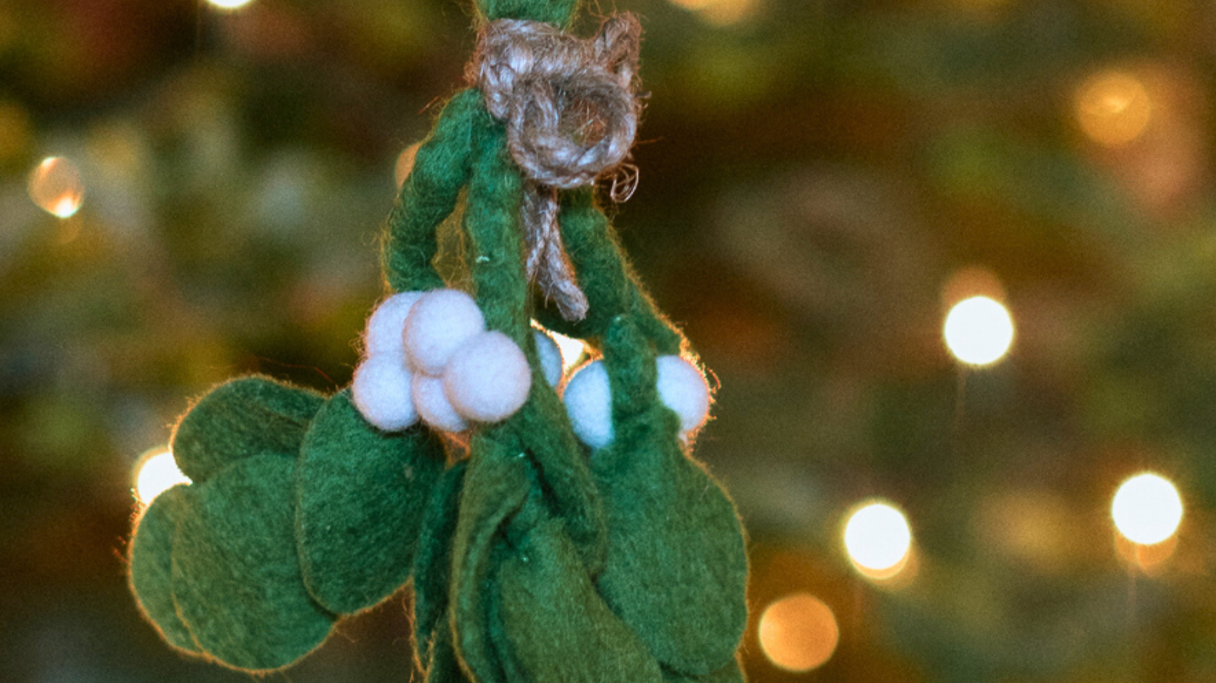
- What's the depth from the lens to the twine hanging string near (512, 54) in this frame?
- The picture puts the twine hanging string near (512, 54) at a depth of 45.2 cm.
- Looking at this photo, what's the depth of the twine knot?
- The camera is separated from the twine knot by 45.1 cm.
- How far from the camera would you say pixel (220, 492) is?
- The z-distance from the camera to pixel (220, 492) is 45.5 cm.
